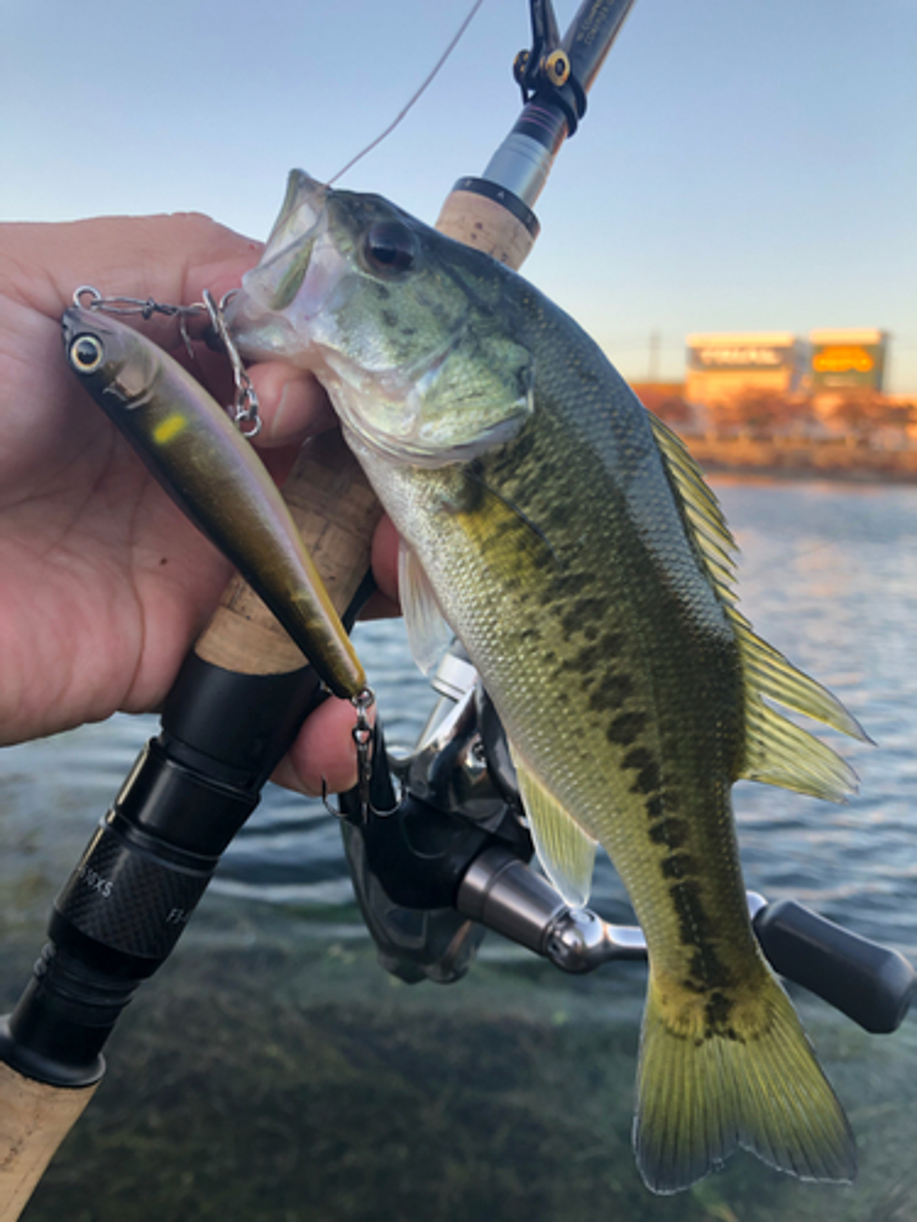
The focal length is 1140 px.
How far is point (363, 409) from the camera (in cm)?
25.2
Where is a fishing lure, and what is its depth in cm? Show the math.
Position in the image: (209, 480)
Edges: (77, 294), (365, 685)
Size in pixels = sqrt((365 - 77)**2 + (685 - 294)**2) = 486 px
True size ~ 9.3 cm
Distance = focal length * true size / size in pixels = 1140 * 9.3 / 486 = 21.8 cm
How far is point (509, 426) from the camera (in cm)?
25.6
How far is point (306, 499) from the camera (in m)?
0.289
